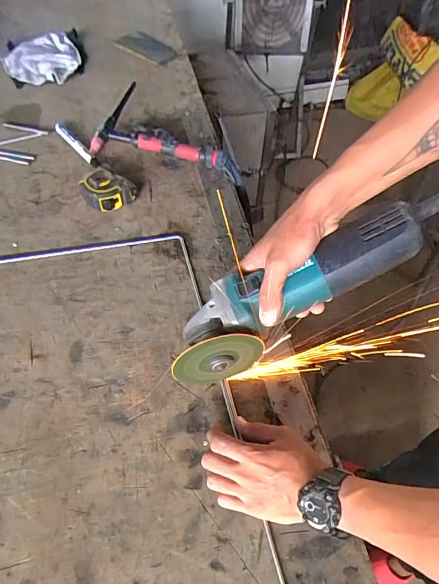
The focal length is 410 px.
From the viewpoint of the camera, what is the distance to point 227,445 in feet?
1.30

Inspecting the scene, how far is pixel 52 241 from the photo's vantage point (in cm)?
65.0

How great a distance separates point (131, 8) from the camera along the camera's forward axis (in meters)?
1.12

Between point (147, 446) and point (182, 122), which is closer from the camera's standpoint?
point (147, 446)

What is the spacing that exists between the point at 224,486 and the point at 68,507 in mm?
170

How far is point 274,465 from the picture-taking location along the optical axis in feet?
1.25

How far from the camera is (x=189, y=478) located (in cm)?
42.2

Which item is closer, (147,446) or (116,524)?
(116,524)

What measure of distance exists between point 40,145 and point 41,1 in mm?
529

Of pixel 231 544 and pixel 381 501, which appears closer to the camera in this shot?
pixel 381 501

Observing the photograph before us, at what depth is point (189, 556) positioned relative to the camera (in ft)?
1.21

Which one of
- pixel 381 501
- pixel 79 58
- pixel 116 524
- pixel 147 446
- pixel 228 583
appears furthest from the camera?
pixel 79 58

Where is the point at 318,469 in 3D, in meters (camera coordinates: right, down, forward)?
(0.100, 0.183, 0.383)

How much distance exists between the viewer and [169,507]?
0.40 meters

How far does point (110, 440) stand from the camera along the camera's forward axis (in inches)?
17.68

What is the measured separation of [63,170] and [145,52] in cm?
38.4

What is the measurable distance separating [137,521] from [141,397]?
0.473 feet

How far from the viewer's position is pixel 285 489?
375mm

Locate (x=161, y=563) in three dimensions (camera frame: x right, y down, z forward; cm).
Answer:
(-5.9, 27.8, 36.5)

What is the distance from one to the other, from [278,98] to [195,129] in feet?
5.26

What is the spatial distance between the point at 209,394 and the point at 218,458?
102mm

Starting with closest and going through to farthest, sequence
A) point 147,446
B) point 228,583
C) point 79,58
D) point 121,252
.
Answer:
point 228,583, point 147,446, point 121,252, point 79,58

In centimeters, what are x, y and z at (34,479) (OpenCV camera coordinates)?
(-20.3, 21.1, 41.9)
